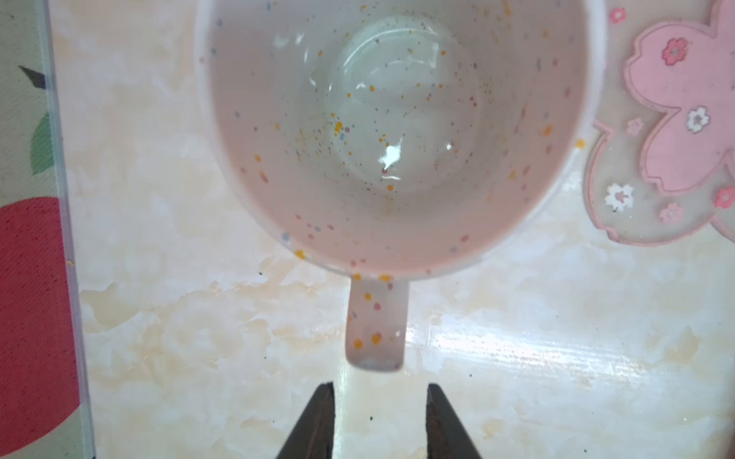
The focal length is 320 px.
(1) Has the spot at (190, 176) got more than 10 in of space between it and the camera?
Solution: no
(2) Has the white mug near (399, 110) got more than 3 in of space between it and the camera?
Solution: yes
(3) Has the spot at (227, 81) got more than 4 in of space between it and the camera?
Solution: no
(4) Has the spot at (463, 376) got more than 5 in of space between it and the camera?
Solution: yes
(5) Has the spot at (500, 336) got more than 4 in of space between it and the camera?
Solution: yes
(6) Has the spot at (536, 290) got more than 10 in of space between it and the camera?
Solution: no
